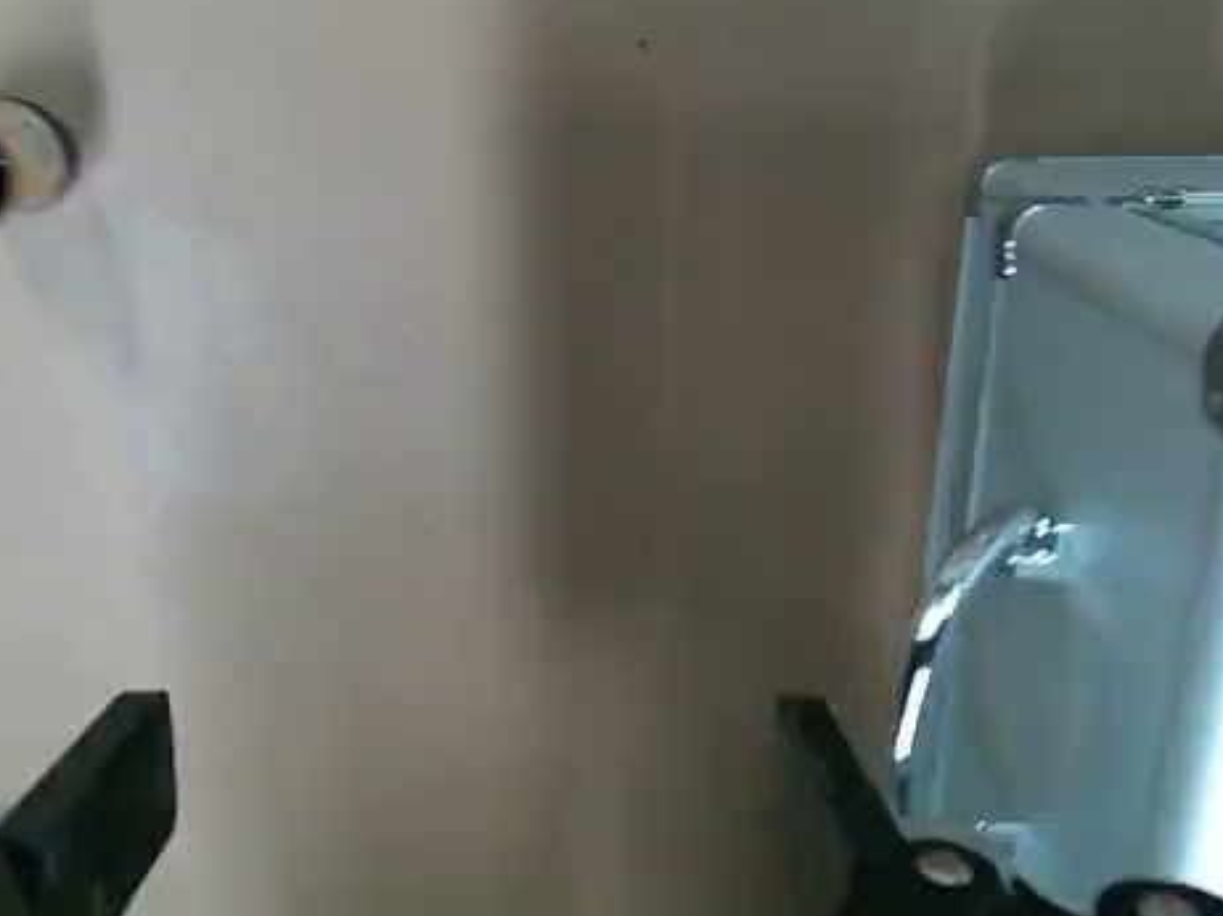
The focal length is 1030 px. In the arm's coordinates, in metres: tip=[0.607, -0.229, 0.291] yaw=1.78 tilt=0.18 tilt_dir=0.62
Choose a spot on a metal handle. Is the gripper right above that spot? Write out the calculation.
Metal handle: at (1015, 538)
Spot straight below the gripper: (476, 303)
Error right in the picture ≈ 0.136 m
Error up in the picture ≈ -0.022 m
Picture right, in the arm's axes = (cos(yaw), sin(yaw)) = (cos(1.78), sin(1.78)) = (-0.208, 0.978)
Picture up, in the arm's axes = (-sin(yaw), cos(yaw)) = (-0.978, -0.208)
Move = error right × picture right + error up × picture up = 0.136 × (-0.208, 0.978) + (-0.022) × (-0.978, -0.208) = (-0.007, 0.138) m
New position = tip + move = (0.607, -0.229) + (-0.007, 0.138) = (0.600, -0.091) m
Length of the move = √((-0.007)² + 0.138²) = 0.138 m
Lined up (within 0.02 m)? 0.138 ≥ 0.02, so no
